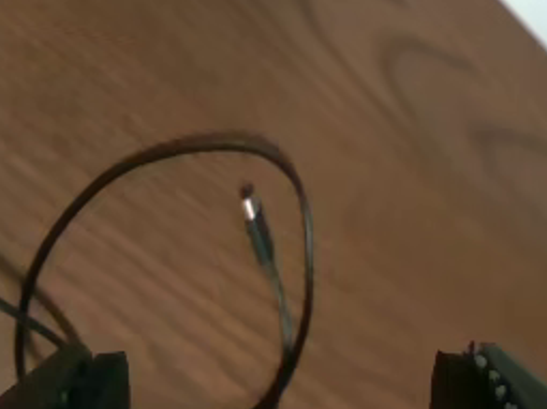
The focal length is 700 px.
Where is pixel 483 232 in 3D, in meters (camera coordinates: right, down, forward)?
(0.156, 0.020, 0.520)

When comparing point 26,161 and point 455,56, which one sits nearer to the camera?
point 26,161

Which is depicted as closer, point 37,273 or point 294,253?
point 37,273

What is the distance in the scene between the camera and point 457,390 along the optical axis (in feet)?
0.324

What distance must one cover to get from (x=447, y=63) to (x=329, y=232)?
0.521 ft

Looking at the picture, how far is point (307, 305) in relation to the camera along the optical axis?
433 mm

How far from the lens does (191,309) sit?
392 millimetres

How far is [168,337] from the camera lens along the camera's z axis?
15.16 inches

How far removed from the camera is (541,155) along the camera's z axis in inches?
21.85

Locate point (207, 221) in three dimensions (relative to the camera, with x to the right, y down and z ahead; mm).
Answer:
(-37, 9, 395)

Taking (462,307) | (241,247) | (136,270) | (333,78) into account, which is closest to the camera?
(136,270)

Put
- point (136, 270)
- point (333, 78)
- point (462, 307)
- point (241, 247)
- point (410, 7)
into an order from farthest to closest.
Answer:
point (462, 307), point (410, 7), point (333, 78), point (241, 247), point (136, 270)

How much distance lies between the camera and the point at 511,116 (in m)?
0.534

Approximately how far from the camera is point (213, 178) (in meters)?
0.396

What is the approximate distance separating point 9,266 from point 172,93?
0.402ft

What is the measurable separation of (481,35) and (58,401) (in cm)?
49.3

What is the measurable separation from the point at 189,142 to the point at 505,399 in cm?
31.9

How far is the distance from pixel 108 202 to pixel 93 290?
4.5cm

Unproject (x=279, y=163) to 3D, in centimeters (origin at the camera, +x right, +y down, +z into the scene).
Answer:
(0.4, -2.5, 42.0)

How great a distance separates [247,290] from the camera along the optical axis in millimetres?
411

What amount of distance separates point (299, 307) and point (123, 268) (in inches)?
4.56

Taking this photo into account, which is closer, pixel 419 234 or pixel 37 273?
pixel 37 273

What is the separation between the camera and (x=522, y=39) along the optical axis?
540mm
